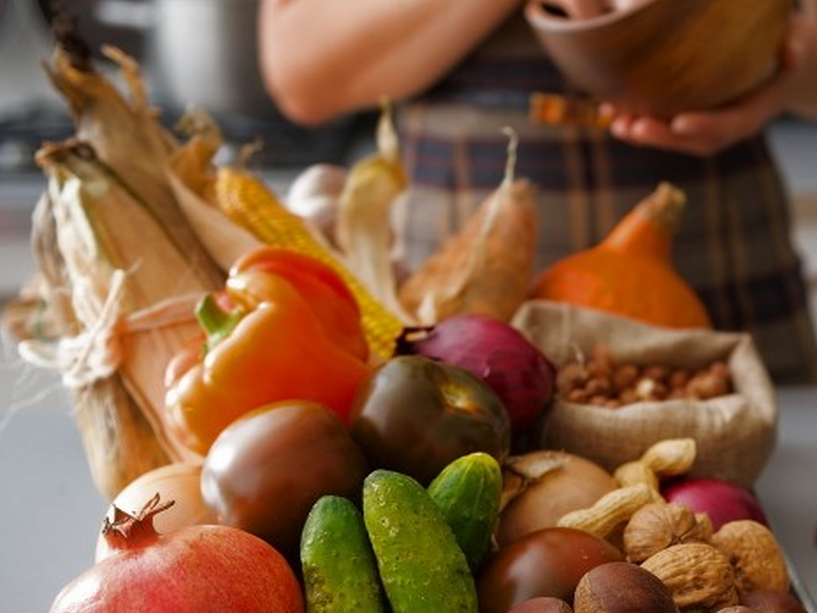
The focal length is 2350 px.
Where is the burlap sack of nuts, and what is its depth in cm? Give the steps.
Location: (642, 420)
Opposite edges: (512, 322), (775, 434)
Size in pixels = √((775 − 512)² + (434 − 322)²) = 286 px
True size ≈ 14.2 cm
Distance from the camera = focal length × true size ÷ size in pixels = 2350 × 14.2 ÷ 286 = 116.7 cm
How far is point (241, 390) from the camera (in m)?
1.060
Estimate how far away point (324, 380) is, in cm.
107.3
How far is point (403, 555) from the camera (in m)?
0.951
